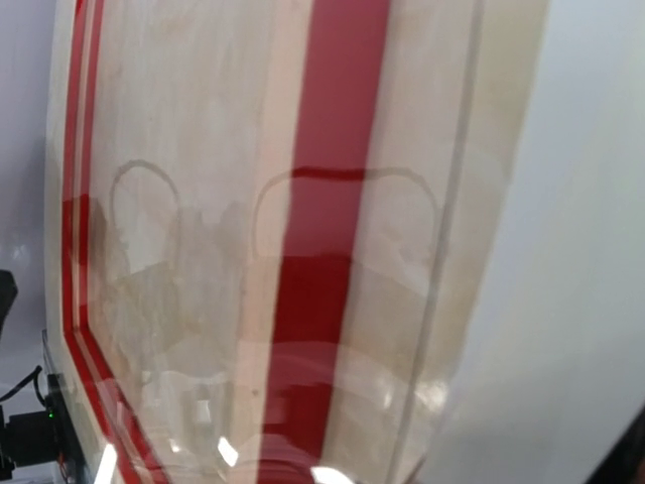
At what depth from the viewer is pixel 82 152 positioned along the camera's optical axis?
0.373m

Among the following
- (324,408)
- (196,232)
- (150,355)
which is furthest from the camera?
(150,355)

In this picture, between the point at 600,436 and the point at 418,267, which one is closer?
the point at 600,436

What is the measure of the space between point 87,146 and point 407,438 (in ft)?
1.143

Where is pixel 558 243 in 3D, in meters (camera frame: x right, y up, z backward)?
(0.037, 0.000, -0.074)

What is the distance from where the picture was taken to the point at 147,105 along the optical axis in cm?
24.4

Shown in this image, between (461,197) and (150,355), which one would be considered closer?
(461,197)

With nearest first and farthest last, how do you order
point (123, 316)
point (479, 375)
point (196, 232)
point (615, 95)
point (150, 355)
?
point (615, 95), point (479, 375), point (196, 232), point (150, 355), point (123, 316)

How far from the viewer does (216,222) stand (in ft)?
0.588

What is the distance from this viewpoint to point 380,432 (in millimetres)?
109

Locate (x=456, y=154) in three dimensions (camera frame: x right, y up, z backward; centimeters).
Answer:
(2.5, 1.6, -8.9)

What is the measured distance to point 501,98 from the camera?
0.081 m

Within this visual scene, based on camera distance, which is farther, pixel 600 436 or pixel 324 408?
pixel 324 408

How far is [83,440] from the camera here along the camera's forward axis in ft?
1.527

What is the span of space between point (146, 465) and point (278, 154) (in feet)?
0.733

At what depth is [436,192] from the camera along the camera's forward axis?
0.094 m

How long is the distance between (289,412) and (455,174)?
0.068 m

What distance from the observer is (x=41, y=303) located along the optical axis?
715mm

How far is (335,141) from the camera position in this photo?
0.346 feet

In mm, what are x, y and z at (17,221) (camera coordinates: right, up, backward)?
(-419, 30, -657)

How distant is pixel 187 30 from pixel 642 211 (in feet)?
0.616

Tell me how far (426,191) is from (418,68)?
0.079 feet

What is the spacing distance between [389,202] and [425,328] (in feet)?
0.087
